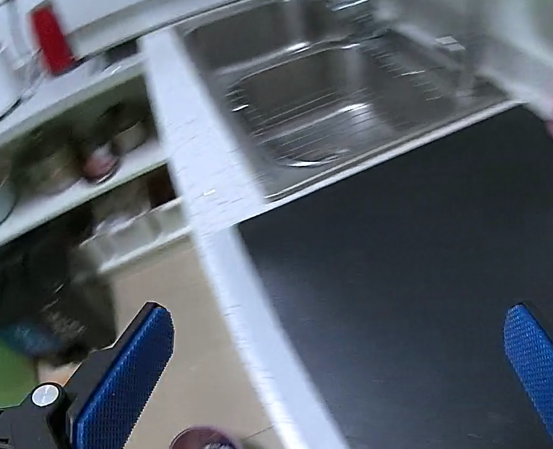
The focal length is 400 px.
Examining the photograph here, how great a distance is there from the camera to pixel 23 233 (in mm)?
1273

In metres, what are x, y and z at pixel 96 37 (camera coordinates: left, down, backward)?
(0.507, -0.487, -0.929)

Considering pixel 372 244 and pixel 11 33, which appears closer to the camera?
pixel 372 244

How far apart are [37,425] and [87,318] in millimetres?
1334

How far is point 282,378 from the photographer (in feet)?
1.070

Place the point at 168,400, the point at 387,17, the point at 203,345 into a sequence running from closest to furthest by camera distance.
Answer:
the point at 387,17 → the point at 168,400 → the point at 203,345

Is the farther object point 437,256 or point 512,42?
point 512,42

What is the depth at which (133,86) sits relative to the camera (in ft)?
4.372

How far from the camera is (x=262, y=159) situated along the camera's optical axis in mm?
520

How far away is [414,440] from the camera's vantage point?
265mm

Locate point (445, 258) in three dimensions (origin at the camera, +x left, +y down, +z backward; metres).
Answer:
(-0.162, 0.035, -0.365)

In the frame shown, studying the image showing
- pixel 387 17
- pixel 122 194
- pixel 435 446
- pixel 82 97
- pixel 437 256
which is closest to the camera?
pixel 435 446

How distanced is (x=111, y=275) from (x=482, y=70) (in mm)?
1447

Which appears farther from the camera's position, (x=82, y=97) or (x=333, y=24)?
(x=82, y=97)

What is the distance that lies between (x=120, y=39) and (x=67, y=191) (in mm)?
582

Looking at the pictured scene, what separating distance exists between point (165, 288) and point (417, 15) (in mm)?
1233

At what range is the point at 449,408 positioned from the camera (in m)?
0.274

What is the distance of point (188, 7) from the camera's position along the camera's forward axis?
0.971 m

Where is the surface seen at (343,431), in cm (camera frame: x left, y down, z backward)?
(-4.7, 16.4, -28.4)

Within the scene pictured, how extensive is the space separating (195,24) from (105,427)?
1062mm

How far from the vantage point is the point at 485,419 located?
259mm

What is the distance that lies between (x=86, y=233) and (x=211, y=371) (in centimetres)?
68.1

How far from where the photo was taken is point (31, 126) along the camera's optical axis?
98.0 cm
